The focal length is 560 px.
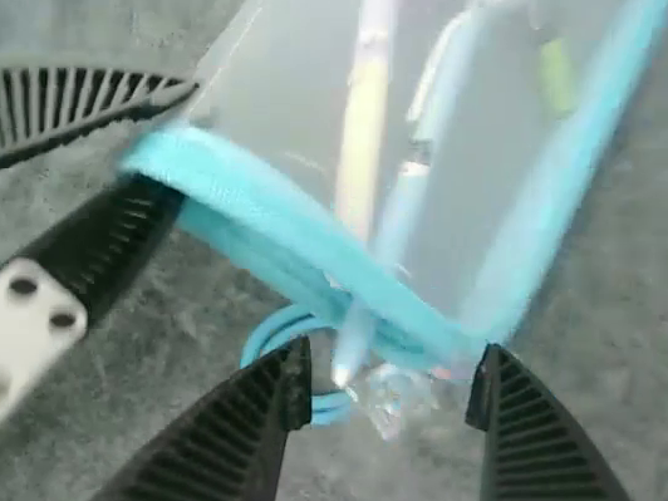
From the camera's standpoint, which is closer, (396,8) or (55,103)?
(55,103)

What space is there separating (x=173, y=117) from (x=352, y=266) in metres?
0.067

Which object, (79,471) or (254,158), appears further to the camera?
(79,471)

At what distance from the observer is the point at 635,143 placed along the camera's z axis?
0.783ft

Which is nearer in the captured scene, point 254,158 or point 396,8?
point 254,158

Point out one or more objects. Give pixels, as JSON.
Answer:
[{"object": "zipper band", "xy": [275, 237]}]

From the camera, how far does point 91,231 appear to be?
0.138 m

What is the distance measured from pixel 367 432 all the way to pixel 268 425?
15.3 cm

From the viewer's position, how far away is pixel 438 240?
0.234 metres

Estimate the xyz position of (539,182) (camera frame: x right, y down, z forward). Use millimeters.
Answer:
(86, -29, 236)

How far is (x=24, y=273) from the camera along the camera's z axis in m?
0.124

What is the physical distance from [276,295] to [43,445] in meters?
0.118

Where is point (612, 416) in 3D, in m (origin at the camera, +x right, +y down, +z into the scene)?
(0.126, 0.075, 0.249)

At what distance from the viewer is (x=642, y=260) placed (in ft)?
0.798

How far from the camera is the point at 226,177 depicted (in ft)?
0.507

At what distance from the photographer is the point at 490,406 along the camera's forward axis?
0.108 m

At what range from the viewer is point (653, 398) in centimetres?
24.9

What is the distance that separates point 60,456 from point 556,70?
0.266m
